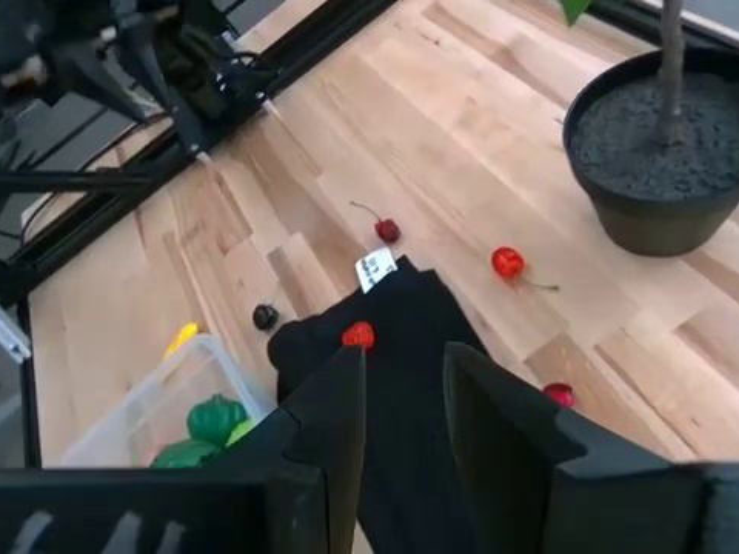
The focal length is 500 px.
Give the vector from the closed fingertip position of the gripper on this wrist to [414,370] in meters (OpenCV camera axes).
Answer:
(0.026, 0.053, 0.277)

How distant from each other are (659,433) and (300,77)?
1.851 ft

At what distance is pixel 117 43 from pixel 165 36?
7.0 cm

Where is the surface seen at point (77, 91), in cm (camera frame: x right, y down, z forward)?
(-24.6, -15.6, 41.4)

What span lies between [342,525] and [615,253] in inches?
14.43

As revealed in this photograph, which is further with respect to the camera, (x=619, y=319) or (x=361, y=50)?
(x=361, y=50)

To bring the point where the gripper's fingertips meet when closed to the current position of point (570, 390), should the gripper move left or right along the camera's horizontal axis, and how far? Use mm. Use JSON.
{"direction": "right", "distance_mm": 127}

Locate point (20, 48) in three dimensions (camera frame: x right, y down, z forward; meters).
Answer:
(-0.262, -0.172, 0.368)

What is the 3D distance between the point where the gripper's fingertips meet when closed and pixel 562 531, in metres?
0.06

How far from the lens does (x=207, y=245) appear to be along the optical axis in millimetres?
568

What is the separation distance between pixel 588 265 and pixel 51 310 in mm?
630

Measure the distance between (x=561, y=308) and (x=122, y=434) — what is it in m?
0.36

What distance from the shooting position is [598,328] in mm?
358

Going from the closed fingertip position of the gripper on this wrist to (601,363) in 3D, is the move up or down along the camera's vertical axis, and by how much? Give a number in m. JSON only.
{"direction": "down", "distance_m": 0.042}

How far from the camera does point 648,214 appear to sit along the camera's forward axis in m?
0.30

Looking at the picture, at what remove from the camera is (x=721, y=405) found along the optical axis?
308 mm

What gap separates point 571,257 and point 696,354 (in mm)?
109

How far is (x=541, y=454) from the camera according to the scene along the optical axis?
6.1 cm

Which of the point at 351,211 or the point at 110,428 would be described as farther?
the point at 351,211

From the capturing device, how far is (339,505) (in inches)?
2.68

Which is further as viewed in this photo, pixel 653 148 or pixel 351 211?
pixel 351 211

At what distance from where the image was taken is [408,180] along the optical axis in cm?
49.6

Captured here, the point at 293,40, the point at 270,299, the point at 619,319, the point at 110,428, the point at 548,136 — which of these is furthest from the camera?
the point at 293,40

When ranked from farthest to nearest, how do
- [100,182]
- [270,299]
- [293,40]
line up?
1. [293,40]
2. [100,182]
3. [270,299]

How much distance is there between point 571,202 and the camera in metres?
0.41

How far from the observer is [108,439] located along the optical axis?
39.5cm

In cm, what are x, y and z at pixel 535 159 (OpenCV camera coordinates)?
(14.9, -10.6, 44.9)
